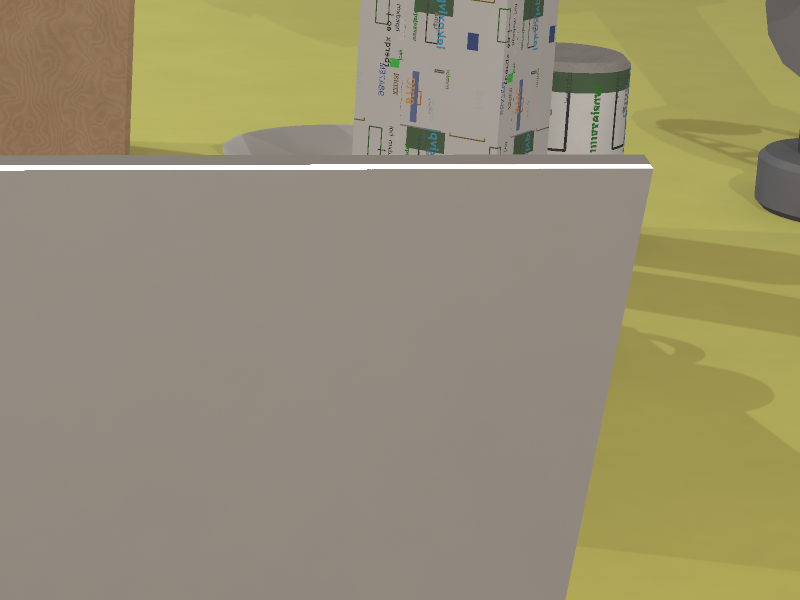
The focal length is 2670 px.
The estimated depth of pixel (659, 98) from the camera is 2.0 metres.
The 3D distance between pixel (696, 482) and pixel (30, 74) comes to 0.3 metres.
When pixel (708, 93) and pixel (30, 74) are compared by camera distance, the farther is pixel (708, 93).
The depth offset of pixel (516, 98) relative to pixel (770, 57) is -0.8 metres.
